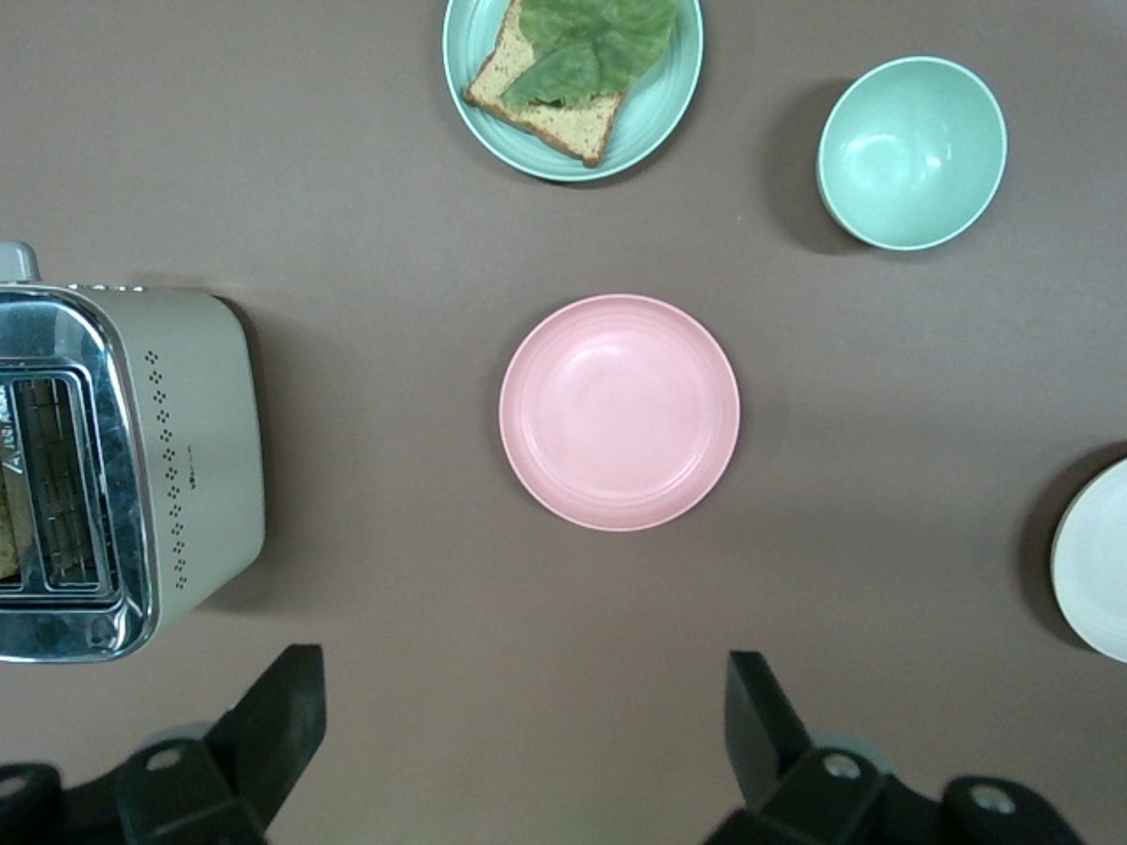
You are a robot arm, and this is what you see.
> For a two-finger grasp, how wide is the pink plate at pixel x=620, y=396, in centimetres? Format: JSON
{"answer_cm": 20.0}
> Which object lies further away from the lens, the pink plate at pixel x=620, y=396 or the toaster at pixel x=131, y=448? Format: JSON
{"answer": "pink plate"}
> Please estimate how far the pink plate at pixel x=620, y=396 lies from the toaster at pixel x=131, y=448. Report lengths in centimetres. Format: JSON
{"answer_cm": 36.0}
